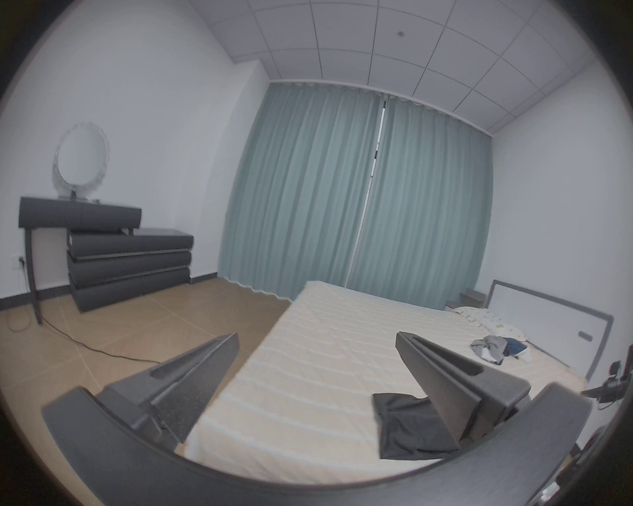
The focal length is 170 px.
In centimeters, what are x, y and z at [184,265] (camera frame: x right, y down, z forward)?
(-139.6, 13.0, 155.4)

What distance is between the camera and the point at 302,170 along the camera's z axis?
1865 mm

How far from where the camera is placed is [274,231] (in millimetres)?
1958

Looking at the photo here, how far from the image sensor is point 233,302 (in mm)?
1584

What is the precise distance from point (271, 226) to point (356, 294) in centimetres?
121.2

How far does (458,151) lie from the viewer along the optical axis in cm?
157.2

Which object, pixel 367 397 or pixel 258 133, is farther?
pixel 258 133

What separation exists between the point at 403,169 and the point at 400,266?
1.102 m

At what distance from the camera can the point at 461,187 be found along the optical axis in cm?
161.1

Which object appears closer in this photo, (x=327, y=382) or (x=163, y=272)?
(x=327, y=382)

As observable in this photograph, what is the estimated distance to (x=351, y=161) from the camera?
5.819ft

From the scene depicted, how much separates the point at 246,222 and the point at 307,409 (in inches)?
79.55

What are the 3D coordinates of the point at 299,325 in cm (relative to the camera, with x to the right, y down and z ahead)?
(-7.2, 32.7, 73.9)

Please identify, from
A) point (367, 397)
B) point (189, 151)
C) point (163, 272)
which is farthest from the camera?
point (189, 151)

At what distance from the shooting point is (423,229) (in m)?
1.722

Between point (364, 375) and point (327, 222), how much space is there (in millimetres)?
1567

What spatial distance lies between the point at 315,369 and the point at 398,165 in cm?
207.0

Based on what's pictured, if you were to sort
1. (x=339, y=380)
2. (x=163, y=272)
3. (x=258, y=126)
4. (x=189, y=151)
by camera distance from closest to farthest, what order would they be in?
(x=339, y=380) → (x=163, y=272) → (x=189, y=151) → (x=258, y=126)

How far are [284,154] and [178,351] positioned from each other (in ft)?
7.068

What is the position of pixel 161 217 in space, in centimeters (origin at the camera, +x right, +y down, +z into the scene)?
(-164.4, -38.0, 142.6)

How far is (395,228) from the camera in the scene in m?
1.766

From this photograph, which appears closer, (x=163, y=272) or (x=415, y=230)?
(x=163, y=272)

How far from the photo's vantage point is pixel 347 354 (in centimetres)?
59.1
